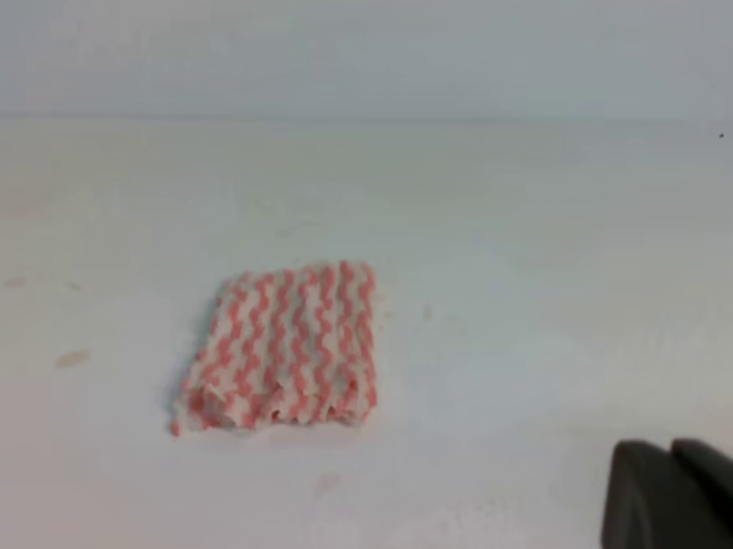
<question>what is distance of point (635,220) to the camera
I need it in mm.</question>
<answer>525 millimetres</answer>
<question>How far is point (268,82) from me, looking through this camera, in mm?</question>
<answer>628 millimetres</answer>
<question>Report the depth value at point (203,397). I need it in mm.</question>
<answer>364 millimetres</answer>
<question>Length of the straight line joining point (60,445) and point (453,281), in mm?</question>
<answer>239 millimetres</answer>
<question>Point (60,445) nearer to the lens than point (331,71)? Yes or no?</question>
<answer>yes</answer>
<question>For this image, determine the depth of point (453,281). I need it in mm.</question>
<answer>462 millimetres</answer>
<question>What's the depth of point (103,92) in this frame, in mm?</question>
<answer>635 millimetres</answer>
